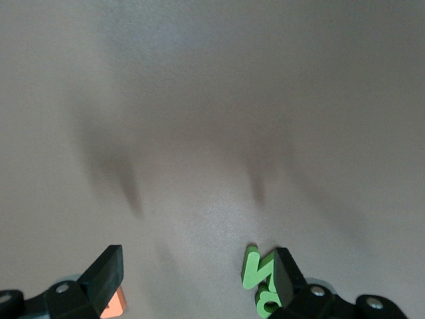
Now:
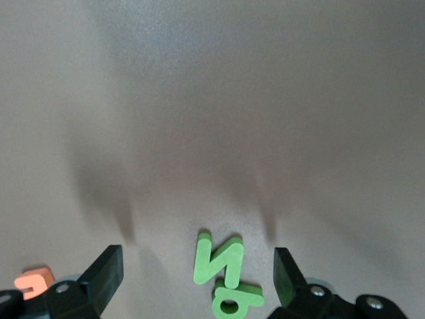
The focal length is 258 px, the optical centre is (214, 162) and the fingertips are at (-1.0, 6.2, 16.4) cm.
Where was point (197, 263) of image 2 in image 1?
[246, 273]
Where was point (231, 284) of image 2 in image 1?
[273, 288]
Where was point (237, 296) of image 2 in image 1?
[276, 297]
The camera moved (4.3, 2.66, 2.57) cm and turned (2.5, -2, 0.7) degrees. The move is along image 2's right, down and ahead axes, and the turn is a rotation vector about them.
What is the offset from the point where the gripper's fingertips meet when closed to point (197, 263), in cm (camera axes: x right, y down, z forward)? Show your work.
Same point in image 1: (246, 273)
Lens distortion: small
Corrected for the turn = (246, 273) rotated by (-2.5, 2, -0.7) degrees = (257, 287)
Disparity in x = 257 - 197 = 60 px
Pixels from centre = 257 - 214 = 43 px
Depth = (focal length · move right - pixels from centre · move ahead) / disparity = (258 · 4.3 - 43 · 2.57) / 60 = (1109.4 - 110.51) / 60 = 998.89 / 60 = 16.6 cm
Right of the camera = (x - centre x) · depth / focal length = (197 - 214) · 16.6 / 258 = -1.1 cm
Down from the camera = (y - centre y) · depth / focal length = (263 - 162) · 16.6 / 258 = 6.5 cm
From the fingertips = (right, down, depth) - fingertips = (-1.1, 6.5, 16.6) - (-1.0, 6.2, 16.4) = (-0.1, 0.3, 0.2) cm
Is that point where the fingertips would close? yes
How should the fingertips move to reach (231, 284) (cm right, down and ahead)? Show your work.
Same point in image 1: (273, 288)
Lens distortion: small
Corrected for the turn = (273, 288) rotated by (-2.5, 2, -0.7) degrees = (286, 303)
Disparity in x = 286 - 231 = 55 px
Pixels from centre = 286 - 214 = 72 px
Depth = (focal length · move right - pixels from centre · move ahead) / disparity = (258 · 4.3 - 72 · 2.57) / 55 = (1109.4 - 185.04) / 55 = 924.36 / 55 = 16.8 cm
Right of the camera = (x - centre x) · depth / focal length = (231 - 214) · 16.8 / 258 = 1.1 cm
Down from the camera = (y - centre y) · depth / focal length = (284 - 162) · 16.8 / 258 = 7.9 cm
From the fingertips = (right, down, depth) - fingertips = (1.1, 7.9, 16.8) - (-1.0, 6.2, 16.4) = (2.1, 1.7, 0.4) cm
Is that point where the fingertips would close? no
